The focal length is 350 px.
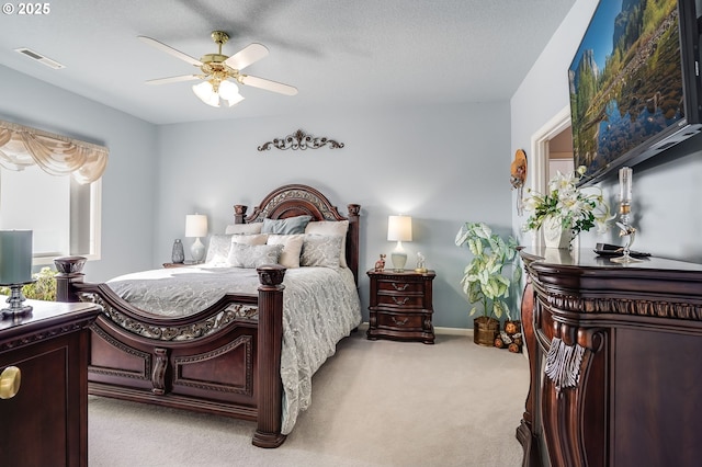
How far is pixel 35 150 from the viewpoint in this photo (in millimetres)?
3383

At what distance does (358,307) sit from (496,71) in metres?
2.77

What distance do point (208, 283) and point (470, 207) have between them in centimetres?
297

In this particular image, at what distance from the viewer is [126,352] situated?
89.9 inches

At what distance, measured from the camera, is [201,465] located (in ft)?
5.90

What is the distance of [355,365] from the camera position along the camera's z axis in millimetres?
3127

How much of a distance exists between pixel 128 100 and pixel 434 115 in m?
3.57

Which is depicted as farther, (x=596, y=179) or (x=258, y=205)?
(x=258, y=205)

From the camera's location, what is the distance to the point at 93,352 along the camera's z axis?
7.79 feet

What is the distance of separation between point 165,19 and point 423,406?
3.22 meters

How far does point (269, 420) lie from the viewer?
196cm

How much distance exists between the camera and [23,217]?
352cm

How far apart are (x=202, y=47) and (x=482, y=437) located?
342 centimetres

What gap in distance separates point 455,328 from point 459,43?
2966 mm

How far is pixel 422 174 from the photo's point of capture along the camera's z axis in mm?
4219

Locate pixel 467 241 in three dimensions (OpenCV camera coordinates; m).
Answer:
(1.32, 0.09, 3.99)

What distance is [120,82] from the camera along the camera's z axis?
11.7ft

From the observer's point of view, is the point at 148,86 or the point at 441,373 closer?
the point at 441,373

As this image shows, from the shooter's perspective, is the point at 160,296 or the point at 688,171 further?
the point at 160,296

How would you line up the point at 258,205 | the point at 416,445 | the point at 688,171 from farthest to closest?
the point at 258,205
the point at 416,445
the point at 688,171

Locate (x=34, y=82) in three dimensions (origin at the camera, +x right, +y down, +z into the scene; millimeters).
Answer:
(-3097, -1476, 3451)

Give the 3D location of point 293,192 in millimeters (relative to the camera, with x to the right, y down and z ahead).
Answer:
(-735, -525, 4504)

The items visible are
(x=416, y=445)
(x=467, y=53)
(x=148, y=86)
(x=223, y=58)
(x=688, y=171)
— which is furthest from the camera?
(x=148, y=86)
